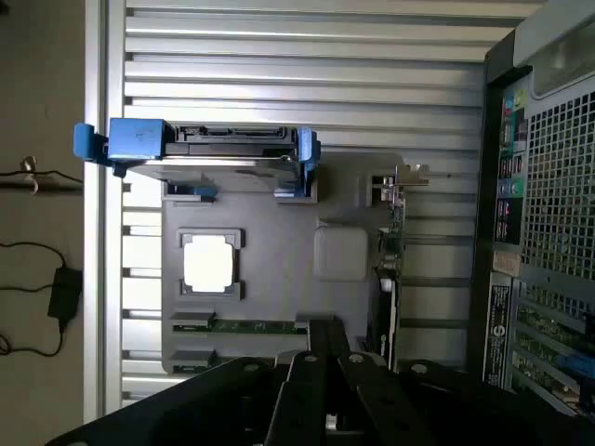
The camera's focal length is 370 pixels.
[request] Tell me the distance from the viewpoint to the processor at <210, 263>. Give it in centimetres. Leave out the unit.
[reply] 31.9
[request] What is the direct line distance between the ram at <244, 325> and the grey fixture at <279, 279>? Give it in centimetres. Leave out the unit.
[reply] 5.3
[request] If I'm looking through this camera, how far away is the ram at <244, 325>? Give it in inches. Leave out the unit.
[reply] 13.0
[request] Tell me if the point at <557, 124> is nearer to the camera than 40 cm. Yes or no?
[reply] yes
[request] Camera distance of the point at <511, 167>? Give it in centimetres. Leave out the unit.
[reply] 29.2
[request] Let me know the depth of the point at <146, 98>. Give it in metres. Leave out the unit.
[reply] 0.338
